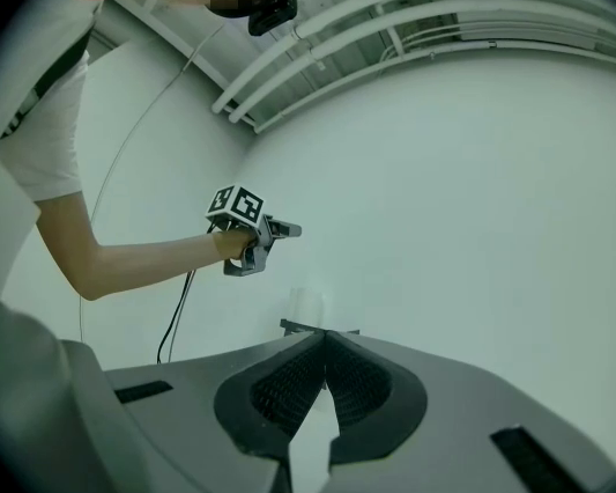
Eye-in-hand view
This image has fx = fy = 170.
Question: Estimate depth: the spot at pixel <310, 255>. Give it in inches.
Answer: 21.7 in

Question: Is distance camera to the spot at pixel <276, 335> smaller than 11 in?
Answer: no

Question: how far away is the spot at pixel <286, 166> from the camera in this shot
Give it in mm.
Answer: 883 mm

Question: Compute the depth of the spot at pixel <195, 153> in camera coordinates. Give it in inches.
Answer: 42.7 in

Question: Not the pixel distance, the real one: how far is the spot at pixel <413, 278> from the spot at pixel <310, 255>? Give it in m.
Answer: 0.311 m

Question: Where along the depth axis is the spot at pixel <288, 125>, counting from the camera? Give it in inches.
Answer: 45.1 in

